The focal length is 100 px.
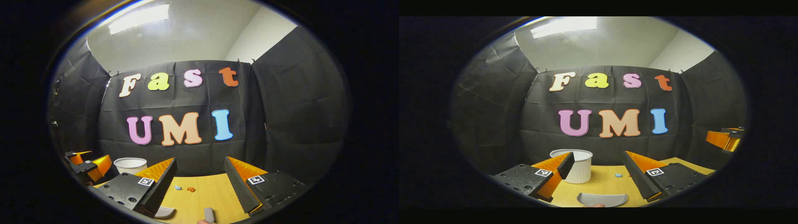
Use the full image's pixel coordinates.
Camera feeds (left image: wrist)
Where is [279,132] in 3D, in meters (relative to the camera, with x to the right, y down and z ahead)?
(0.793, 0.206, 0.745)

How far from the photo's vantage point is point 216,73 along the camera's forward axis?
1.016 metres

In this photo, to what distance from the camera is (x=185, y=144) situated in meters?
0.840

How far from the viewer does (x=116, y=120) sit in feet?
2.667

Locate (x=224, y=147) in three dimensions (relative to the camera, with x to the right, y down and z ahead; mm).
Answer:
(225, 344, 865)

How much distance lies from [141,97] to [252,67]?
142.8cm

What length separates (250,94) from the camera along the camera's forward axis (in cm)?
99.0

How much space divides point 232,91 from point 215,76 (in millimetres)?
257

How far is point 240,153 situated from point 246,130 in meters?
0.273

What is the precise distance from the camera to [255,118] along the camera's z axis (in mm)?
950

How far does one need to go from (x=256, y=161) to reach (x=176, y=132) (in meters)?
0.938

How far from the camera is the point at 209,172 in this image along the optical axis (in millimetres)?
805

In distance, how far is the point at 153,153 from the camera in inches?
31.36

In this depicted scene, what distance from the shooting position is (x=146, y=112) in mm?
871
